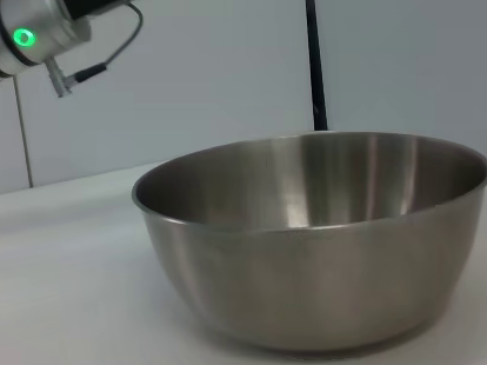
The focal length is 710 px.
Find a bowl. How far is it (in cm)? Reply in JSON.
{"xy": [320, 240], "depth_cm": 35.5}
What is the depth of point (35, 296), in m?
0.542
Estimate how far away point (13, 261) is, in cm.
62.2
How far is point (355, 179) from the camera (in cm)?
55.2
